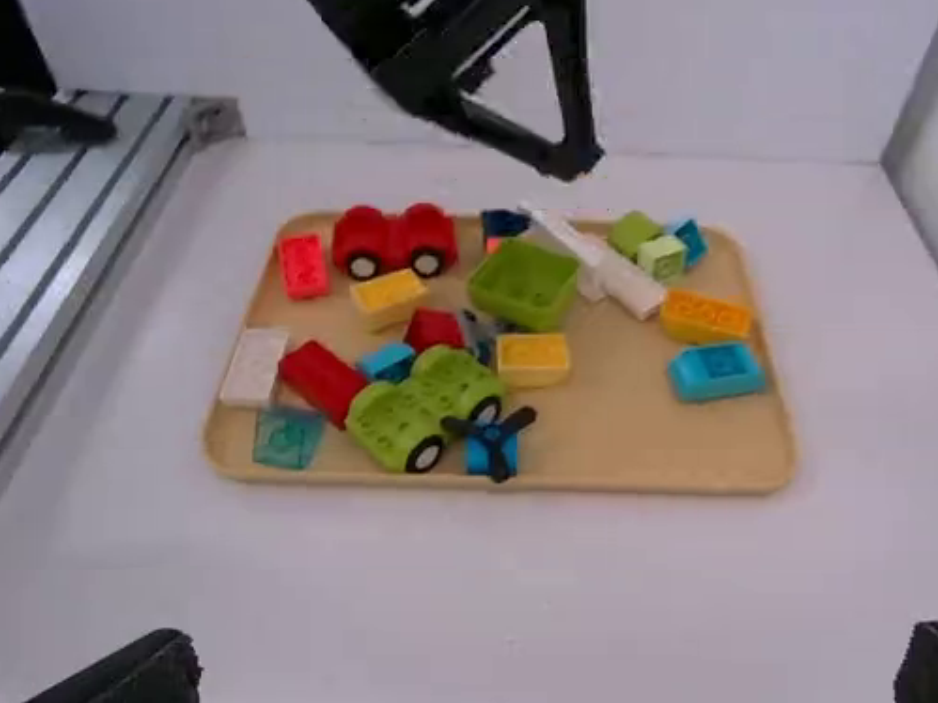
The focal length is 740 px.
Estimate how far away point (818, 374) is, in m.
0.543
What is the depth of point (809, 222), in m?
0.669
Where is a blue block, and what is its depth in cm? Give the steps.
Location: (717, 371)
Opposite edges: (670, 377), (762, 366)
Apparent size = sqrt((762 - 670)^2 + (377 - 366)^2) = 93 px
Actual size: about 6.4 cm
Distance from the camera = focal length * actual size / apparent size = 740 * 6.4 / 93 = 50.9 cm
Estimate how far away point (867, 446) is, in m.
0.501
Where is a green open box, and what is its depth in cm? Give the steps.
Location: (523, 284)
Opposite edges: (479, 270), (571, 300)
Apparent size = sqrt((571 - 479)^2 + (300 - 270)^2) = 97 px
Actual size: about 7.0 cm
Distance from the camera = focal length * actual size / apparent size = 740 * 7.0 / 97 = 53.4 cm
